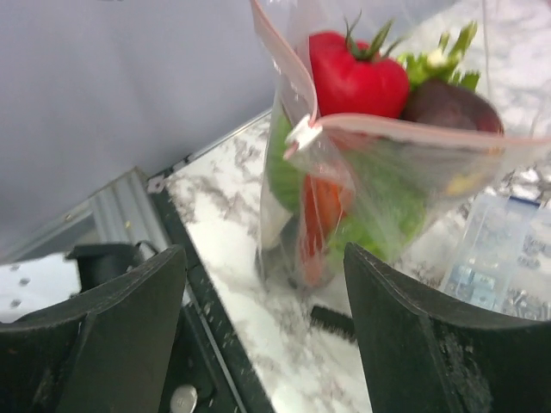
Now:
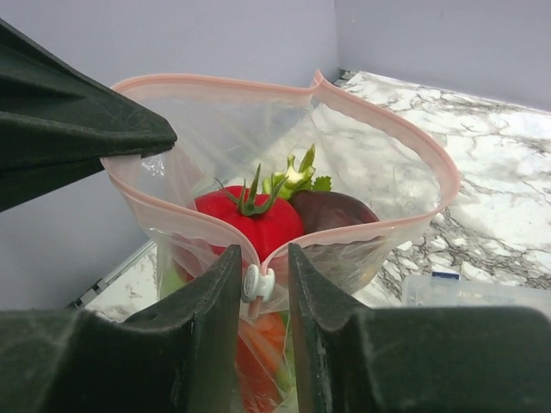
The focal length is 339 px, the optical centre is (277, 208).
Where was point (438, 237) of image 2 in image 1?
[531, 170]
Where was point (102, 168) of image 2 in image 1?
moved
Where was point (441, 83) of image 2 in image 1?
out of view
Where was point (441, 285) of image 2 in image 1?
[516, 210]
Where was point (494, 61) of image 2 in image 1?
out of view
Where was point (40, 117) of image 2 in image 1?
out of view
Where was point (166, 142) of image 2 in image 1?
moved
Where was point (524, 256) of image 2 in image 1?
out of view
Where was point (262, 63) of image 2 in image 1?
out of view
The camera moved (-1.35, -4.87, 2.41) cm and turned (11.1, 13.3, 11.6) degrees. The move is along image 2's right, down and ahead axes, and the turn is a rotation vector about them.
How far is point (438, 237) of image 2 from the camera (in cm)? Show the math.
In image 1: (531, 170)
Lens distortion: small
With the camera's turn undone = (531, 170) rotated by (-11.1, -13.3, -11.6) degrees = (418, 200)
Shift in y = 200 - 237 = -37 px
Pixels from centre = 200 - 208 = -8 px
Depth = (focal length * move down - pixels from centre * move ahead) / shift = (339 * (-4.87) - (-8) * 2.41) / (-37) = (-1650.93 - (-19.28)) / (-37) = -1631.65 / (-37) = 44.1 cm
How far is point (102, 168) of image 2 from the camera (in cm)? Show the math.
In image 1: it moved, so can't triangulate
Depth ~ 13.1 cm
